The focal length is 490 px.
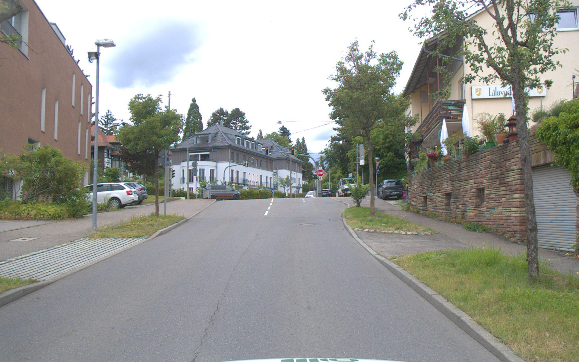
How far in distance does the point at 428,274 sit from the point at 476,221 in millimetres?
9568

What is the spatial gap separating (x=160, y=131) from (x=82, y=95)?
26.8 m

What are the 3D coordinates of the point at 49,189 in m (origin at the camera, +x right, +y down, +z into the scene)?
(-10.54, 0.46, 20.95)

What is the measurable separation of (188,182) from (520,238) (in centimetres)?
6193

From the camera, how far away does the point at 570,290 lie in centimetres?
583

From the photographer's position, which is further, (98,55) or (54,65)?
(54,65)

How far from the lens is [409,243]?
12.0m

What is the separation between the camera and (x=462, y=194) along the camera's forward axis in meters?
17.4

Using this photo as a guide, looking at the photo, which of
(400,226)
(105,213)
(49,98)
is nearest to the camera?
(400,226)

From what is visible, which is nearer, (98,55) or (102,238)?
(102,238)

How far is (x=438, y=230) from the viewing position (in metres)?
15.1

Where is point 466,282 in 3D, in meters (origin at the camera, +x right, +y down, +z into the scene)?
(2.29, 1.33, 6.49)

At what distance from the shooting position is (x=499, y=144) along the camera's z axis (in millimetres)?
15165

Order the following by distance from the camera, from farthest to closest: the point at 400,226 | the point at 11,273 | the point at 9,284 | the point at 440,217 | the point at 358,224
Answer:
1. the point at 440,217
2. the point at 358,224
3. the point at 400,226
4. the point at 11,273
5. the point at 9,284

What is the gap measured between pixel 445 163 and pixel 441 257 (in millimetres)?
12344

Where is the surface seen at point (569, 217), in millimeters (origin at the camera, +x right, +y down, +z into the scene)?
(6438, 867, 11377)

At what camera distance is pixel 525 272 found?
6.75 metres

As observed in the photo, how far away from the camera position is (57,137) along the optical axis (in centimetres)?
3229

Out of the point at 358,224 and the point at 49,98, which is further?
the point at 49,98

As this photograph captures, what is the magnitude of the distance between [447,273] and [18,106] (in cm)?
2414

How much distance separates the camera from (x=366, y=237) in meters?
13.2

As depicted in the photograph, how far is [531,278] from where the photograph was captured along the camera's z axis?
6.20 m

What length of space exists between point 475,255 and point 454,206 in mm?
10557
